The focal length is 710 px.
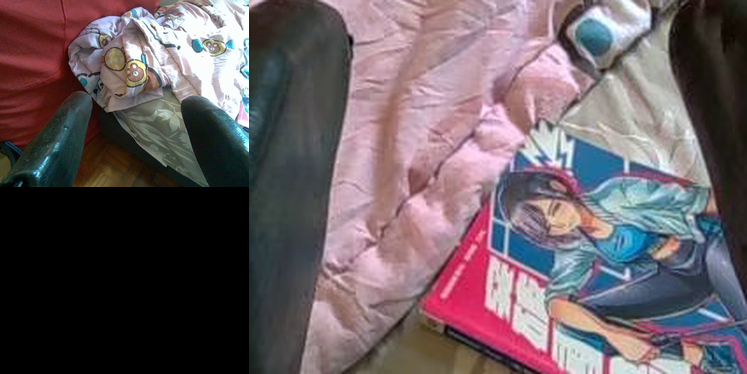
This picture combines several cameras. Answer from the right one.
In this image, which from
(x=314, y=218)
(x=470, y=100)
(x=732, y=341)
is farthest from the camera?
(x=470, y=100)

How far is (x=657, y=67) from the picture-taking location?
0.512 meters

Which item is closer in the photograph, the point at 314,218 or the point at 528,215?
the point at 314,218

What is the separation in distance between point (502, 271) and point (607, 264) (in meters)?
0.061

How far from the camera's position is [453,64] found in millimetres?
473

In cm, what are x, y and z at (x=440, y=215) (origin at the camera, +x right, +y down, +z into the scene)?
(-3.5, 1.7, 42.4)

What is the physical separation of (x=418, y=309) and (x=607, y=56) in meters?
0.228

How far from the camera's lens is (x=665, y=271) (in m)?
0.408

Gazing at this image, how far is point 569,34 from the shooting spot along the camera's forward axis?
502 mm

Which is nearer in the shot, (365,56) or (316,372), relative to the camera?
(316,372)

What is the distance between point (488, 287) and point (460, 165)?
8.2 centimetres

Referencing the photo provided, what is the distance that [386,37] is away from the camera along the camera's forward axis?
0.485m

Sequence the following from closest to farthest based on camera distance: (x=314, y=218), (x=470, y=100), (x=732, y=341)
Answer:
1. (x=314, y=218)
2. (x=732, y=341)
3. (x=470, y=100)

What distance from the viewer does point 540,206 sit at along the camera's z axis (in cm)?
43.4

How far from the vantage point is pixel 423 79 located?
1.531 feet

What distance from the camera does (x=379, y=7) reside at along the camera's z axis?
49.6 cm

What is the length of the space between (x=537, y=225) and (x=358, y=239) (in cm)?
10.6

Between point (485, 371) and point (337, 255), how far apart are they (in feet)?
0.350

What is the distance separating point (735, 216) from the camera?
0.082 meters

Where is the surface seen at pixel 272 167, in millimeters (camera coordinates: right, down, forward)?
(-21, -2, 64)

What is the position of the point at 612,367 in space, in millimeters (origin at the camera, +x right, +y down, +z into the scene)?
(61, 96, 379)

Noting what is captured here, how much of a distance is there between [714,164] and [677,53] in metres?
0.019
